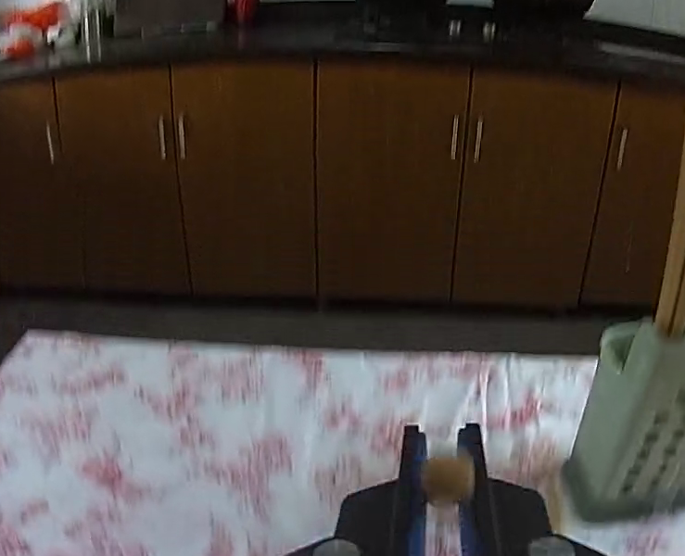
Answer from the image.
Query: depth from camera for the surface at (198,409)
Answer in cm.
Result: 40.2cm.
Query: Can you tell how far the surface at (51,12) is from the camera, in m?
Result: 1.793m.
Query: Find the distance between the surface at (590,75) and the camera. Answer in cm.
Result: 127.3cm.
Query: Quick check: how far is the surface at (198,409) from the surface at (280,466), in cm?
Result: 8.5cm.
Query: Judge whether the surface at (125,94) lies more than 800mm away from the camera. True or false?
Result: True.
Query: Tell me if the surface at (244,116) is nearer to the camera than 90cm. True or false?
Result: False.
